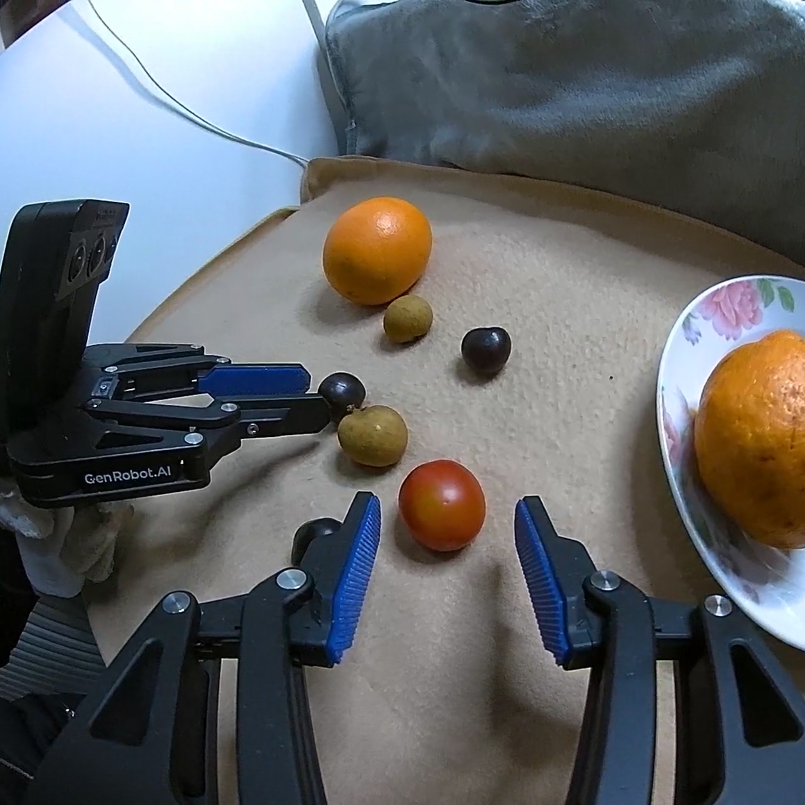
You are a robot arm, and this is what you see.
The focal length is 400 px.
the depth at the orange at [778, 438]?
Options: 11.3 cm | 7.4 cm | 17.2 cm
7.4 cm
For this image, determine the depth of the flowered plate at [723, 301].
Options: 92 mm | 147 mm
147 mm
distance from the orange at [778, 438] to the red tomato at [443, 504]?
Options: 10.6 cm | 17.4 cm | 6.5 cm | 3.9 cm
10.6 cm
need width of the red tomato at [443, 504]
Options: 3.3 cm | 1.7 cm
3.3 cm
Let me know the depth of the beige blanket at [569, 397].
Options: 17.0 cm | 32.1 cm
17.0 cm
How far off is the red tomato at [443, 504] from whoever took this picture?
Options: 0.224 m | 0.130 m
0.130 m
